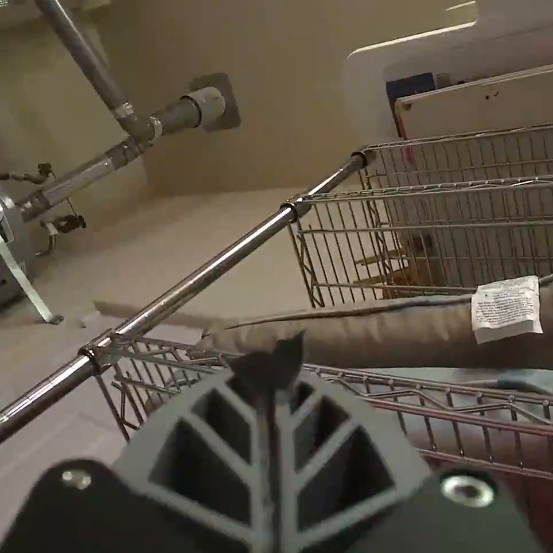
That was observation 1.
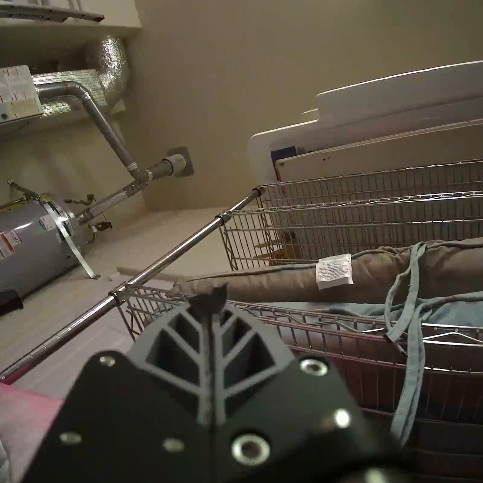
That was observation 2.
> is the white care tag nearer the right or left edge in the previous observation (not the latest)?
right
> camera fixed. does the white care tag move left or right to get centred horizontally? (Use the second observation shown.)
left
